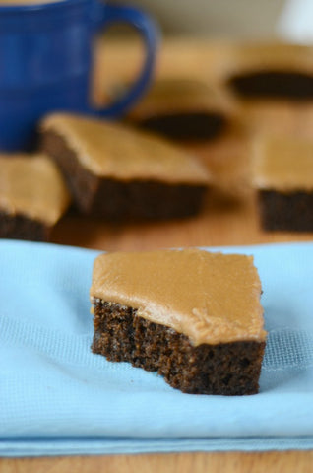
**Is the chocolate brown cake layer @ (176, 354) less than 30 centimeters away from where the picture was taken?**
nope

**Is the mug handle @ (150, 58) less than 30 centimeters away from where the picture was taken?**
nope

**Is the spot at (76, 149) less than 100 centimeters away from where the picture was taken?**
yep

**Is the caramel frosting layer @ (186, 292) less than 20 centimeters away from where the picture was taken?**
nope

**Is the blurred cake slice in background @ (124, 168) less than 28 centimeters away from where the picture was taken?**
nope

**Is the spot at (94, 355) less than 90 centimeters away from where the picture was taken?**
yep

